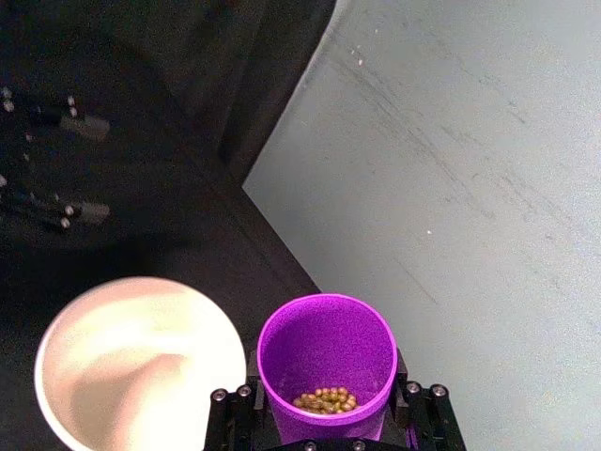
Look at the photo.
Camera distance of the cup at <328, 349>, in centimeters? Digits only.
16.6

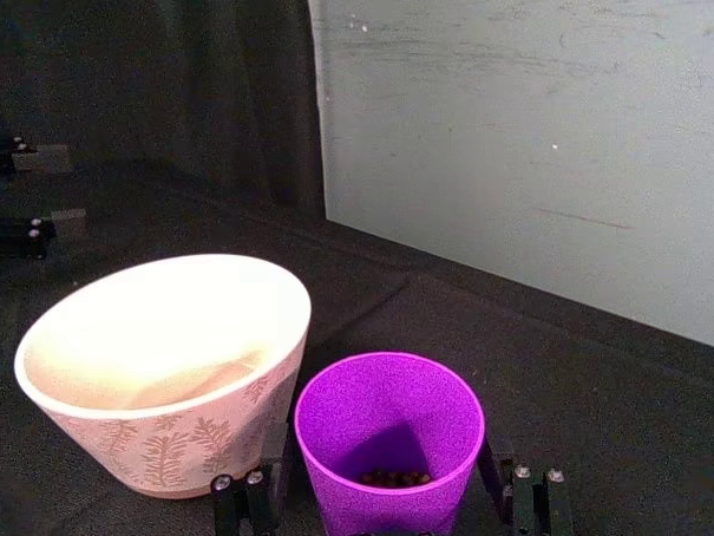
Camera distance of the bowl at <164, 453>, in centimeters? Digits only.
18.6

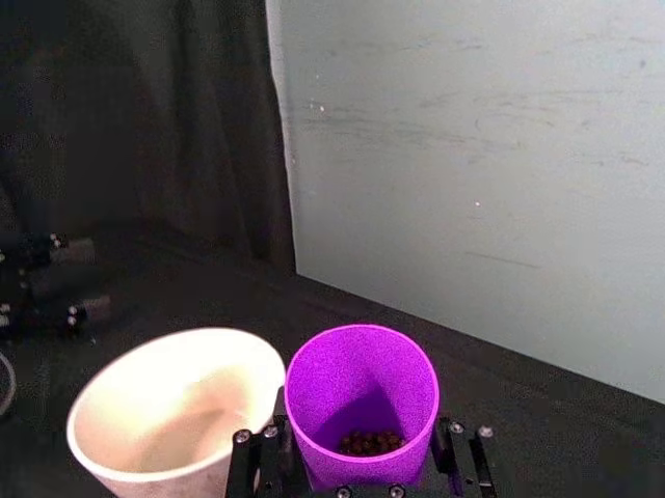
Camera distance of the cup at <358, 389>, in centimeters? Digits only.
16.6

